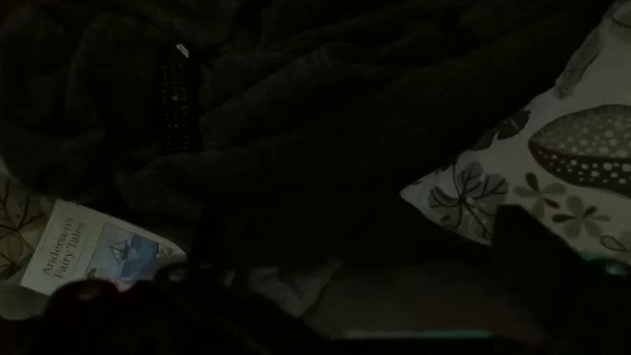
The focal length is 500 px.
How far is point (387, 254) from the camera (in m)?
0.741
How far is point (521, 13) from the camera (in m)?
0.572
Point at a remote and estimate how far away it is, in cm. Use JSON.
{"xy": [178, 100], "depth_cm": 67.9}
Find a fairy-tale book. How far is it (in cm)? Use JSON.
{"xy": [96, 248], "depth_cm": 65.9}
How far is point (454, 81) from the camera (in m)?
0.596
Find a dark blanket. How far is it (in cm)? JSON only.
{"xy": [319, 93], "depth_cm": 61.3}
